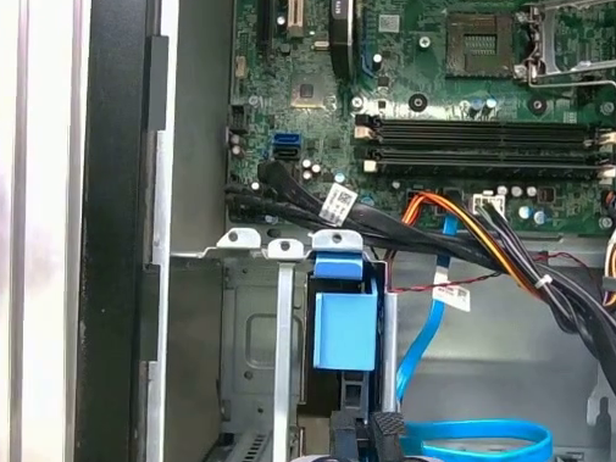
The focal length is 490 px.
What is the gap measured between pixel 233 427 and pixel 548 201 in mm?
249

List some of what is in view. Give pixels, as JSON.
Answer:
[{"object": "blue SATA cable", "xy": [482, 444]}]

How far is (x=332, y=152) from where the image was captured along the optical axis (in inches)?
12.17

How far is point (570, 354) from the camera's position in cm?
30.5

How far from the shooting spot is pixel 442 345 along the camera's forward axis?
1.032 ft

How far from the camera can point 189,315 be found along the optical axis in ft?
0.84

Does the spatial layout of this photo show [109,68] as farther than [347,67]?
No

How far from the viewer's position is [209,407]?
288mm

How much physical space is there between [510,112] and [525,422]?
191mm

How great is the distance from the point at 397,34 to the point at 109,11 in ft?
0.66

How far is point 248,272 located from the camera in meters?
0.33

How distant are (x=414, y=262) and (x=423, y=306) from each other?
3.1 centimetres

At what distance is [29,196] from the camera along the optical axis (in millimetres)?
349

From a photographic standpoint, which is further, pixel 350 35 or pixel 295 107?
pixel 295 107

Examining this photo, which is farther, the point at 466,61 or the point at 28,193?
the point at 28,193

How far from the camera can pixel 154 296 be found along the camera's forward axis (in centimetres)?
16.1

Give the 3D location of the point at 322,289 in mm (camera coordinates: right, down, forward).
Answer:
(5, 20, 167)

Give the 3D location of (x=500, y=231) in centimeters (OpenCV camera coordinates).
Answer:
(10.3, 0.0, 25.3)
